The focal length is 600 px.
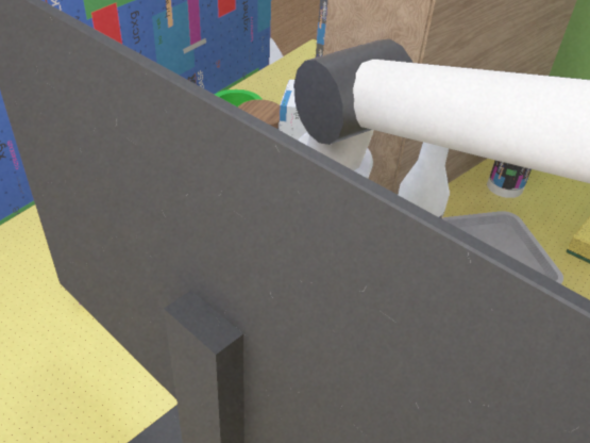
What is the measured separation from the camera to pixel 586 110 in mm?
319

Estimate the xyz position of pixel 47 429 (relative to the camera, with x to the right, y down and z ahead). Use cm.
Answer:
(-27.2, 22.8, 63.4)

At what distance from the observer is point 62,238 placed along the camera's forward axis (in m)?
0.593

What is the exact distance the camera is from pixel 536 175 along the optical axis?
3.428 ft

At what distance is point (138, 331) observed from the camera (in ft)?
1.836

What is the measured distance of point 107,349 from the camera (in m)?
0.720

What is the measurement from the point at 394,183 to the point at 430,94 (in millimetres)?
488

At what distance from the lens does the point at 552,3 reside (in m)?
0.935

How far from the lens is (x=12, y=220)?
34.96 inches

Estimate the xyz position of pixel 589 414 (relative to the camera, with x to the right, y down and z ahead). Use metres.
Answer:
(0.110, 0.072, 0.233)

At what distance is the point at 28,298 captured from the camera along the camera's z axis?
774 millimetres

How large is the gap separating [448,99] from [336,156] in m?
0.151

